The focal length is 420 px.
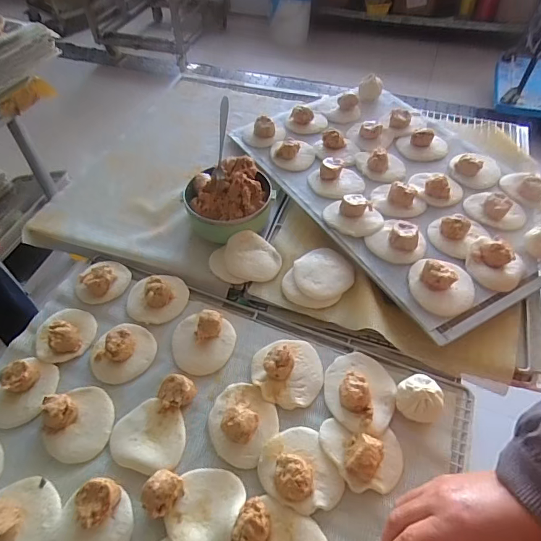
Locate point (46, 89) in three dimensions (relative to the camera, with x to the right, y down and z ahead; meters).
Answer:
(-0.682, -0.551, 1.218)

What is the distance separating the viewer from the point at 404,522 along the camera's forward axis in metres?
0.370

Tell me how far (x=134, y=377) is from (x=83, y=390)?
0.066 metres

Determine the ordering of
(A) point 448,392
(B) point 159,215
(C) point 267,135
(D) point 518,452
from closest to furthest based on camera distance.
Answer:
(D) point 518,452, (A) point 448,392, (B) point 159,215, (C) point 267,135

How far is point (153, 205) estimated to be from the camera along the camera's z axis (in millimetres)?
752

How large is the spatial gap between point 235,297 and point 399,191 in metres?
0.328

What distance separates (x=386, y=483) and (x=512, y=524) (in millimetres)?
157

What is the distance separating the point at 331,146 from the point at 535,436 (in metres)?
0.617

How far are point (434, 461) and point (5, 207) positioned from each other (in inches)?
70.94

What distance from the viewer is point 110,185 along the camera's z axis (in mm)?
796

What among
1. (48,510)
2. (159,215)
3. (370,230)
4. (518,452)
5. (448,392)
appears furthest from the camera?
(159,215)

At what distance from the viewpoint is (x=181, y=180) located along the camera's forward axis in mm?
802

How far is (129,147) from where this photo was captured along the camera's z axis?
866mm

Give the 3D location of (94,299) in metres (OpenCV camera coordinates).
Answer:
(-0.270, 0.044, 0.629)

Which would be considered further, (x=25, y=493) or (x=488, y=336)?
(x=488, y=336)

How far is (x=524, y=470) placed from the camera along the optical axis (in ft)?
1.156

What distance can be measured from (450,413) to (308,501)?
0.209 meters

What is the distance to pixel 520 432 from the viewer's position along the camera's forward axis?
378 millimetres

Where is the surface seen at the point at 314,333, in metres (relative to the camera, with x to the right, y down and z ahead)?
(0.063, 0.091, 0.607)

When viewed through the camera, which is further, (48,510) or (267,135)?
(267,135)

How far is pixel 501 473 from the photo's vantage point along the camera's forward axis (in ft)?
1.206

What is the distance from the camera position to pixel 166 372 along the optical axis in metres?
0.557

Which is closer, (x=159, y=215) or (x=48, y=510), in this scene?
(x=48, y=510)
